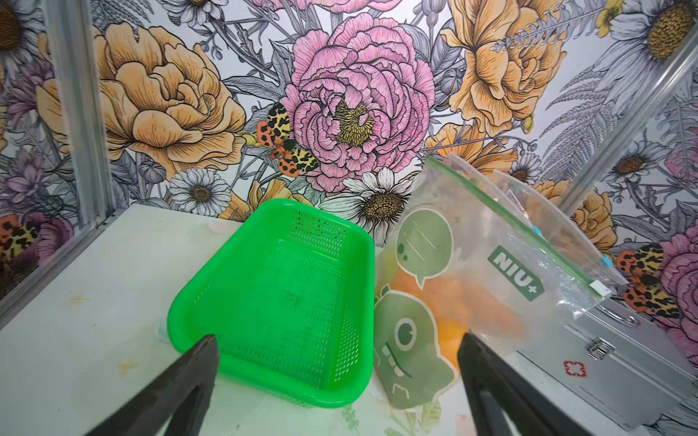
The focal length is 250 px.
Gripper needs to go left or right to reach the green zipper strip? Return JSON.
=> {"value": "right"}
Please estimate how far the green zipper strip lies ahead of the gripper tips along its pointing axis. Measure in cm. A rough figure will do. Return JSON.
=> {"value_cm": 16}
